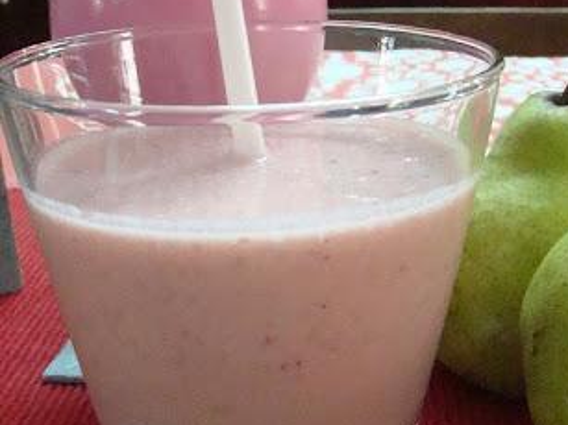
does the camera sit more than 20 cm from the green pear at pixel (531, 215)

Yep.

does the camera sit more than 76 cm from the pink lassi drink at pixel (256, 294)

Nope.

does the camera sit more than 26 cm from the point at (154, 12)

Yep.

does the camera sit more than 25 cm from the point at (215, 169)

Yep.

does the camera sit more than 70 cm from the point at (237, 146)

Nope.

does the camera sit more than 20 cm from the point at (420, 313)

Yep.

